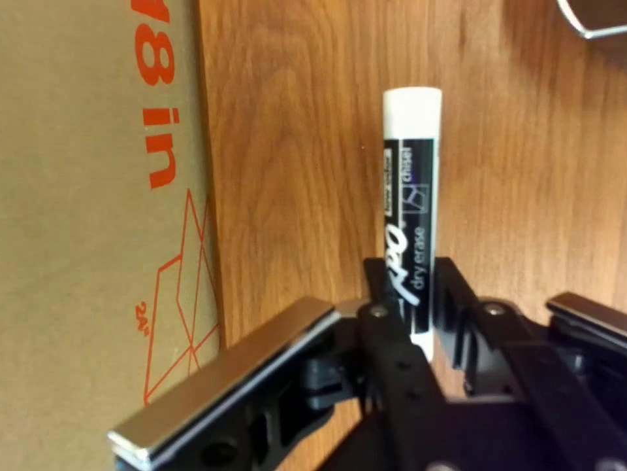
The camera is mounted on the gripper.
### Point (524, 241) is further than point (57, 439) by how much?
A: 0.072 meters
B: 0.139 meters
A

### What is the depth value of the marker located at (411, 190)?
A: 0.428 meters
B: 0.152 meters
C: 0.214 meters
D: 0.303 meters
B

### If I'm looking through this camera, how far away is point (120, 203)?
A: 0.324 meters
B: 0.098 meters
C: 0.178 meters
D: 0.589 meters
C

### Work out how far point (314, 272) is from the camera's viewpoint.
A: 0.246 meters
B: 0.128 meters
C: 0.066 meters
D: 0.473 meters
A

